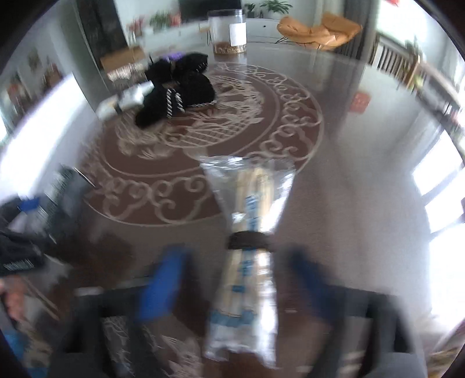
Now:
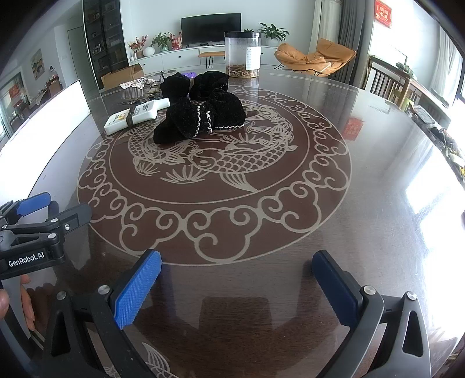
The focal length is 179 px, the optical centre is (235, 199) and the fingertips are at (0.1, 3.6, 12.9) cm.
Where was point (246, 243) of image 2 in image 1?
[197, 207]
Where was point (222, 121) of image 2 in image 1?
[192, 100]
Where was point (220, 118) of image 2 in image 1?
[189, 98]
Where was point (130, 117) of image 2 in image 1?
[117, 103]
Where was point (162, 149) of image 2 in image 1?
[141, 130]
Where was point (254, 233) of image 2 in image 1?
[205, 198]
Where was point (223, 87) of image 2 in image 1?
[199, 69]
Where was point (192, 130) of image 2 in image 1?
[164, 112]
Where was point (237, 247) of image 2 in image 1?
[189, 210]
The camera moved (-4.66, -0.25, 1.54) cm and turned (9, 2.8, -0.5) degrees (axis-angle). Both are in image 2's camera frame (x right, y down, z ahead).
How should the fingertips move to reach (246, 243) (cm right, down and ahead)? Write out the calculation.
Match in image 1: (197, 207)
Lens distortion: small
Without the rotation = (197, 207) rotated by (-9, -2.8, 0.5) degrees = (187, 235)
Shift in x = 187 - 246 = -59 px
Pixels from centre = 187 - 235 = -48 px
Depth = (focal length * move right - pixels from centre * move ahead) / shift = (179 * (-4.66) - (-48) * 1.54) / (-59) = (-834.14 - (-73.92)) / (-59) = -760.22 / (-59) = 12.9 cm
Right of the camera = (x - centre x) * depth / focal length = (246 - 235) * 12.9 / 179 = 0.8 cm
Down from the camera = (y - centre y) * depth / focal length = (243 - 199) * 12.9 / 179 = 3.2 cm
Offset = (right, down, depth) - fingertips = (0.8, 3.2, 12.9) - (0.1, 3.6, 12.9) = (0.7, -0.4, 0.0) cm
Between the fingers? yes
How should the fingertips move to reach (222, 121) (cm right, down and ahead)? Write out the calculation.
Match in image 1: (192, 100)
Lens distortion: too large to triangulate
Depth by eye: about 18.9 cm
Right of the camera: about -1.5 cm
Down from the camera: about -8.8 cm
Offset = (right, down, depth) - fingertips = (-1.5, -8.8, 18.9) - (0.1, 3.6, 12.9) = (-1.6, -12.4, 6.0) cm
Between the fingers? no
